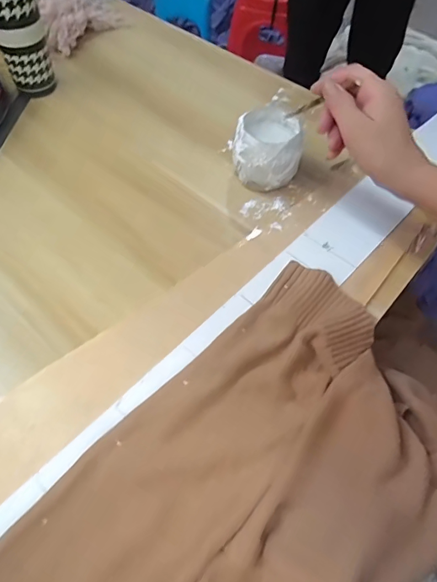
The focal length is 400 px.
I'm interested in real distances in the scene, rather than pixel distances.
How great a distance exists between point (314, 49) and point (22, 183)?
1354 mm

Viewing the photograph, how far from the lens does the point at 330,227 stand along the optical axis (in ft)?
1.674

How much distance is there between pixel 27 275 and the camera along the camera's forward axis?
18.58 inches

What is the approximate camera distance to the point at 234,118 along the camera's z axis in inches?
25.17

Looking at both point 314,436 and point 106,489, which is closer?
point 106,489

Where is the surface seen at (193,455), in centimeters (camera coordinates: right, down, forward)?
(-2.3, 14.6, 35.6)

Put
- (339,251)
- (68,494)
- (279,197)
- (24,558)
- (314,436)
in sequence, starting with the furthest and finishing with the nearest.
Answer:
1. (279,197)
2. (339,251)
3. (314,436)
4. (68,494)
5. (24,558)

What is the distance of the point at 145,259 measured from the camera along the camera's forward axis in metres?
0.491

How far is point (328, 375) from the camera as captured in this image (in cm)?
40.2

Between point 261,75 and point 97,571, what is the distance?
2.336 ft

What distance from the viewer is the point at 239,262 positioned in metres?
0.492

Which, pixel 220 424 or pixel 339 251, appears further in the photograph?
pixel 339 251

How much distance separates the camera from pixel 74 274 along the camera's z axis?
474 mm

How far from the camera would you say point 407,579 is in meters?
0.311

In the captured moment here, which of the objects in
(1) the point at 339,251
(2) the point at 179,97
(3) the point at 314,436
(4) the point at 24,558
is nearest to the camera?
(4) the point at 24,558

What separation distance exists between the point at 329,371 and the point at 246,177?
0.897 ft

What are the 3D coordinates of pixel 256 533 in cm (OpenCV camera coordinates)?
(3.1, 19.9, 33.2)

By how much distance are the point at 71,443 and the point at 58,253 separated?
0.761ft

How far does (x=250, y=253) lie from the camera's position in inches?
19.52

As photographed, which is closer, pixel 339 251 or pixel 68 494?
pixel 68 494

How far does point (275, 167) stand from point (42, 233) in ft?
1.008

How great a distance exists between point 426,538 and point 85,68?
80.2cm

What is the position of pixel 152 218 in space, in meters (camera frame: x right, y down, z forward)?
(-0.088, -0.096, 0.521)
